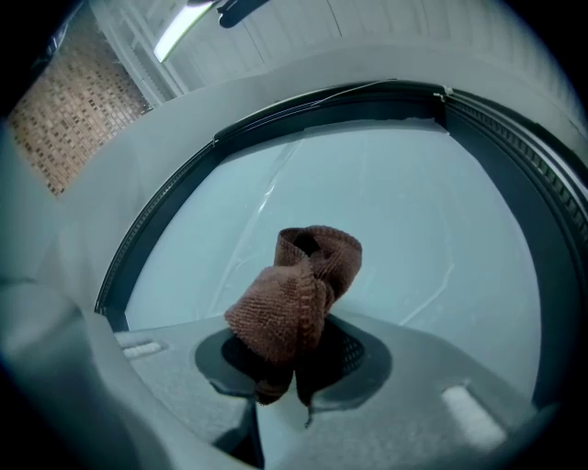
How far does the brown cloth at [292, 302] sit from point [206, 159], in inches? Around 26.0 inches.
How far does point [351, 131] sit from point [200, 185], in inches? Around 21.0 inches.
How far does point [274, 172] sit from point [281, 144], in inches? Around 6.7 inches.
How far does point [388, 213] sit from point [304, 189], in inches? Around 5.0 inches.
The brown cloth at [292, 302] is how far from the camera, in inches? Its depth is about 2.2 inches.
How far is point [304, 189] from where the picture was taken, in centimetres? That's 21.3 centimetres.
